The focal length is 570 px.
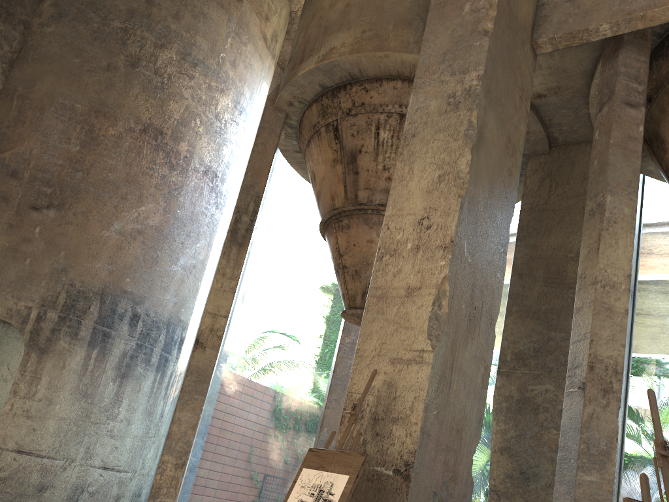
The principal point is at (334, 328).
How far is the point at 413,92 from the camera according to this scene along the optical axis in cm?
481

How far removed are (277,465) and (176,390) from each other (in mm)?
27170

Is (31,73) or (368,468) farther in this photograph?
(31,73)

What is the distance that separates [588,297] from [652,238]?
137ft

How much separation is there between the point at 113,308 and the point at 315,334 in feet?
48.7

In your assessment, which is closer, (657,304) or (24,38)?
(24,38)

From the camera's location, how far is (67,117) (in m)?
9.27

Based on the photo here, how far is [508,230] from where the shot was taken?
5028 mm

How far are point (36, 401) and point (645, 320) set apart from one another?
42818 mm

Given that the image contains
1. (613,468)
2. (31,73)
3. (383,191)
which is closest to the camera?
(613,468)

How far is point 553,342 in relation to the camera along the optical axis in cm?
702

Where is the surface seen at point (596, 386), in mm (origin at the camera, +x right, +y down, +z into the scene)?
(2110, 466, 4618)

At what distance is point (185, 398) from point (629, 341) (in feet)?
18.7

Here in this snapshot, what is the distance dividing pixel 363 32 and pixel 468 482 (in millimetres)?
5524

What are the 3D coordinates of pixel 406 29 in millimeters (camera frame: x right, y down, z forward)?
(865, -3589, 6881)

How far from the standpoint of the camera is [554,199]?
767 cm

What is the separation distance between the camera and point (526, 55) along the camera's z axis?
5.32 meters

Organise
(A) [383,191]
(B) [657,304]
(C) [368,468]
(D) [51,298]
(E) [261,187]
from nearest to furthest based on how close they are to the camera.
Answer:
(C) [368,468]
(A) [383,191]
(E) [261,187]
(D) [51,298]
(B) [657,304]

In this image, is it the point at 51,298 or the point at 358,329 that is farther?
the point at 358,329

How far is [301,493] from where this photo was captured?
355cm

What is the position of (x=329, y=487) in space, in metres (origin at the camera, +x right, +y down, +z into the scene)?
(-0.03, 0.92, 3.33)

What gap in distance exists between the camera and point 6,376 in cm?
843

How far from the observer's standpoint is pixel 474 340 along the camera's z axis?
444 cm
